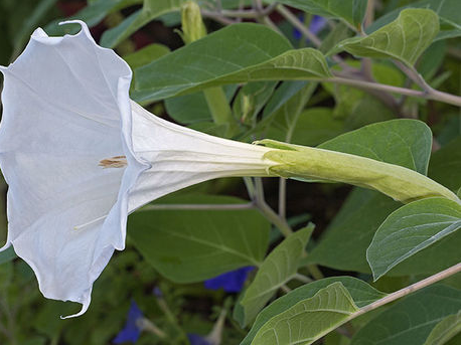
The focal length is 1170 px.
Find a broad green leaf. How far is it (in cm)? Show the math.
Position in the image: (227, 63)
Opposite edges: (135, 77), (318, 51)
Apparent size = sqrt((318 - 135)**2 + (77 - 51)**2) = 185 px
Physical size ~ 7.9 cm
Distance from the camera = focal length * physical size / apparent size = 1170 * 7.9 / 185 = 50.0 cm
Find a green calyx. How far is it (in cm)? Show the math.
Position in the image: (350, 171)
Opposite edges: (254, 143), (459, 199)
Apparent size = sqrt((459 - 254)**2 + (199 - 143)**2) = 213 px
Physical size ~ 7.9 cm
Distance from the camera = focal length * physical size / apparent size = 1170 * 7.9 / 213 = 43.4 cm
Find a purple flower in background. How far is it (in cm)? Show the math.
Position in the image: (229, 280)
Opposite edges: (205, 287), (253, 269)
Apparent size = sqrt((253 - 205)**2 + (287 - 269)**2) = 51 px
Physical size ~ 3.1 cm
Distance from the camera = focal length * physical size / apparent size = 1170 * 3.1 / 51 = 71.1 cm
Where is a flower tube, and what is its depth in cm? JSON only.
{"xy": [121, 162], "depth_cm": 43.9}
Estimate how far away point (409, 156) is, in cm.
45.7
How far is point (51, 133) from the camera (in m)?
0.45
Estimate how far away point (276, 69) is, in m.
0.49
